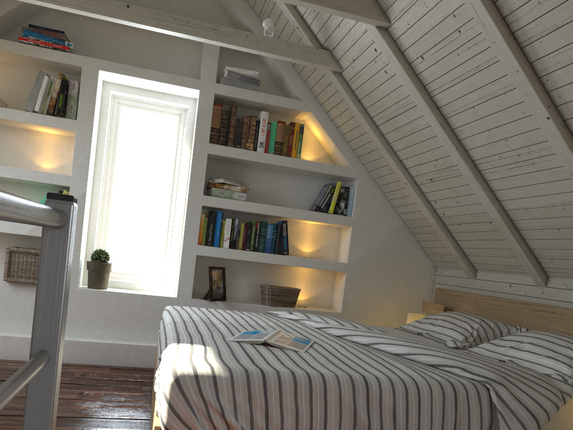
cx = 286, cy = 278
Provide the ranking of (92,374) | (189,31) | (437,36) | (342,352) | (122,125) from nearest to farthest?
(342,352) < (437,36) < (189,31) < (92,374) < (122,125)

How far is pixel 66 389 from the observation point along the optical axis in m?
2.46

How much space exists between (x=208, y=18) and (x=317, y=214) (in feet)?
4.90

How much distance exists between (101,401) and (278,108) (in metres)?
2.14

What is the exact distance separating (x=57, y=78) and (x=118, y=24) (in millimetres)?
555

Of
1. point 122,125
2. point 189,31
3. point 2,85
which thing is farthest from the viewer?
point 122,125

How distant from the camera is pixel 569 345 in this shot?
198 centimetres

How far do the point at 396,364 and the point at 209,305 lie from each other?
1.76 m

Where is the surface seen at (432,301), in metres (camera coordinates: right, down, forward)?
(1.07, 0.16, 3.60)

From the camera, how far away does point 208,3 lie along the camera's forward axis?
3282 mm

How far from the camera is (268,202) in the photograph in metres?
3.47

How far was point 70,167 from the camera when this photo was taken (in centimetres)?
314

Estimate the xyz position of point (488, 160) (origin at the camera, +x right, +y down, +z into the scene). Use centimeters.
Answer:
(95, -55, 230)

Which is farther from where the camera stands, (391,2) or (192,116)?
(192,116)

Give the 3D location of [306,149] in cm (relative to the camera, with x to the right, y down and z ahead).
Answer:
(14, -93, 351)

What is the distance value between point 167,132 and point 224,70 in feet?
2.00

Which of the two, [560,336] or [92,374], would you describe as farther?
[92,374]

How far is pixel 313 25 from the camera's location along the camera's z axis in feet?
8.90

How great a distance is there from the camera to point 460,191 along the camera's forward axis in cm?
267

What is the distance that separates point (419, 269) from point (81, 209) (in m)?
2.31

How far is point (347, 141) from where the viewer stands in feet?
11.0

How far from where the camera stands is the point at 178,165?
3.39 metres

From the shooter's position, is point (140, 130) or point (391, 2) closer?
point (391, 2)
